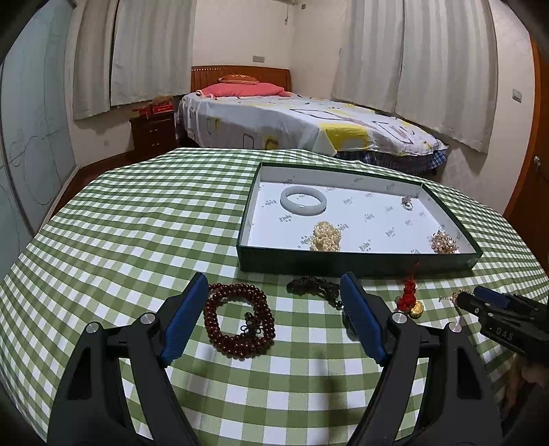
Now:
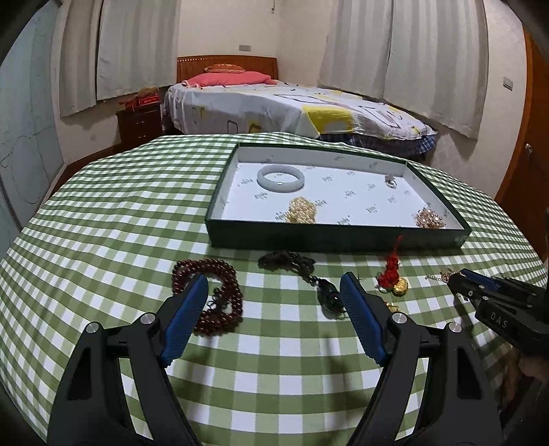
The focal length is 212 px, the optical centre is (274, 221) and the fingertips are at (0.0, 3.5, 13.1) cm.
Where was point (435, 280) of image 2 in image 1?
[447, 301]
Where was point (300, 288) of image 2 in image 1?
[327, 312]
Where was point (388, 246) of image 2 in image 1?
[407, 272]
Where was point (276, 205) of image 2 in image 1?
[300, 229]
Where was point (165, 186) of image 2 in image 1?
[188, 203]
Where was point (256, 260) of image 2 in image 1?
[285, 284]
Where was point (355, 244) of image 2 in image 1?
[377, 271]
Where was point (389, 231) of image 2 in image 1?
[408, 258]
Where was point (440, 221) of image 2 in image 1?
[453, 244]
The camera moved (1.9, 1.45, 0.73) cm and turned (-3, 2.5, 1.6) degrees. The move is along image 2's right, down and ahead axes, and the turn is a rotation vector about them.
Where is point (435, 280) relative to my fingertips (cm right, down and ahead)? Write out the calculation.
In image 1: (447, 301)
Lens distortion: too large to triangulate
Estimated depth: about 17.6 cm
Right of the camera: about 17.5 cm
Down from the camera: about 6.4 cm
From the fingertips = (right, down, depth) - fingertips = (17.5, 6.4, 17.6) - (0.0, 3.5, 13.1) = (17.5, 2.9, 4.5) cm
Between the fingers? no
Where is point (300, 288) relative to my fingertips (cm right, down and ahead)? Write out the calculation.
In image 1: (327, 312)
Lens distortion: too large to triangulate
Estimated depth: about 17.0 cm
Right of the camera: about 2.2 cm
Down from the camera: about 5.6 cm
From the fingertips = (right, down, depth) - fingertips = (2.2, 5.6, 17.0) - (0.0, 3.5, 13.1) = (2.2, 2.1, 3.9) cm
Between the fingers? no
